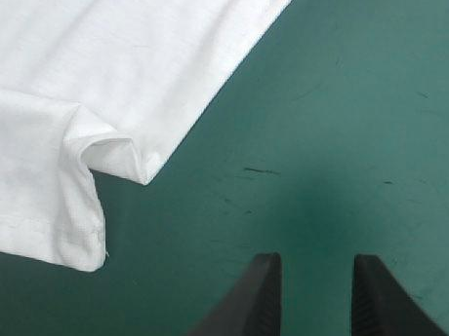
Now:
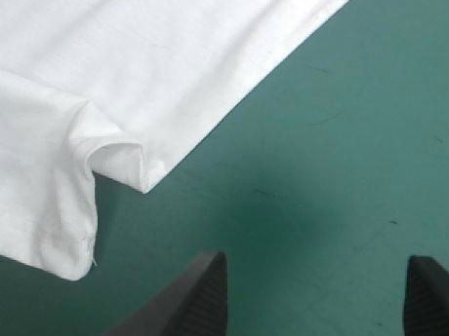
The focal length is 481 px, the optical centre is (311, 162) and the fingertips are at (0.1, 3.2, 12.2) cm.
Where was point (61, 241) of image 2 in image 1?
[74, 237]
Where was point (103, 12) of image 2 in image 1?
[86, 22]
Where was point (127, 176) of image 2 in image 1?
[125, 171]
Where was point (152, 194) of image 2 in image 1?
[153, 185]
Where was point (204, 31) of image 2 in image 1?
[179, 25]
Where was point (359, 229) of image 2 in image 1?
[354, 193]
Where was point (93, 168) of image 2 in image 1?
[91, 167]
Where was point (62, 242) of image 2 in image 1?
[76, 238]
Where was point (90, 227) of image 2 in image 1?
[97, 220]
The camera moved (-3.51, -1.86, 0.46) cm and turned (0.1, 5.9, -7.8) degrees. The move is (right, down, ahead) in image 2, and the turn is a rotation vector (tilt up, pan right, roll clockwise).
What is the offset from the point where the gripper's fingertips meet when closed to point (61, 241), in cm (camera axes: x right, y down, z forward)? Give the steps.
In image 1: (74, 237)
Lens distortion: small
With the camera's turn undone = (74, 237) rotated by (-0.1, -5.9, 7.8) degrees = (0, 204)
Parallax in x = 0 - 61 = -61 px
Pixels from centre = 0 - 311 = -311 px
Depth = (focal length * move right - pixels from centre * move ahead) / parallax = (481 * (-3.51) - (-311) * 0.46) / (-61) = (-1688.31 - (-143.06)) / (-61) = -1545.25 / (-61) = 25.3 cm
Right of the camera ≈ -12.9 cm
Down from the camera ≈ 4.2 cm
Offset = (right, down, depth) - fingertips = (-12.9, 4.2, 25.3) - (0.1, 3.2, 12.2) = (-13.0, 1.0, 13.1) cm
Would the fingertips close on that exact spot? no
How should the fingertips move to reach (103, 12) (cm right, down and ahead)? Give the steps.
In image 1: (86, 22)
Lens distortion: small
With the camera's turn undone = (86, 22) rotated by (-0.1, -5.9, 7.8) degrees = (45, -19)
Parallax in x = 45 - 103 = -58 px
Pixels from centre = 45 - 311 = -266 px
Depth = (focal length * move right - pixels from centre * move ahead) / parallax = (481 * (-3.51) - (-266) * 0.46) / (-58) = (-1688.31 - (-122.36)) / (-58) = -1565.95 / (-58) = 27.0 cm
Right of the camera ≈ -11.5 cm
Down from the camera ≈ -8.4 cm
Offset = (right, down, depth) - fingertips = (-11.5, -8.4, 27.0) - (0.1, 3.2, 12.2) = (-11.6, -11.6, 14.8) cm
Would the fingertips close on that exact spot? no
